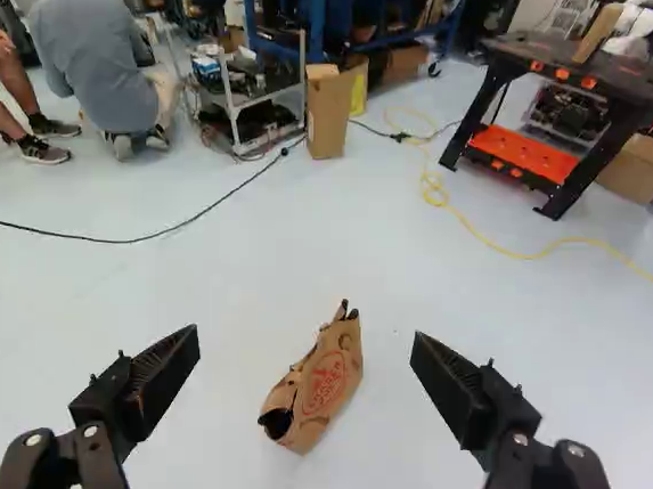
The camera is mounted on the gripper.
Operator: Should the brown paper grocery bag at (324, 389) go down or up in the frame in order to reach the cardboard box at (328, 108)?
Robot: up
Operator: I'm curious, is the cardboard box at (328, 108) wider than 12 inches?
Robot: no
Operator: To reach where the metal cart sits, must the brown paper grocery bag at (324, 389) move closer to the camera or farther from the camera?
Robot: farther
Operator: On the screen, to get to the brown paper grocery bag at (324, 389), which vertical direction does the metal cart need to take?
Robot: down
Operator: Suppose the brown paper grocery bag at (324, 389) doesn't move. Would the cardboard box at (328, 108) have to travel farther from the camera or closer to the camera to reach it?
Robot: closer
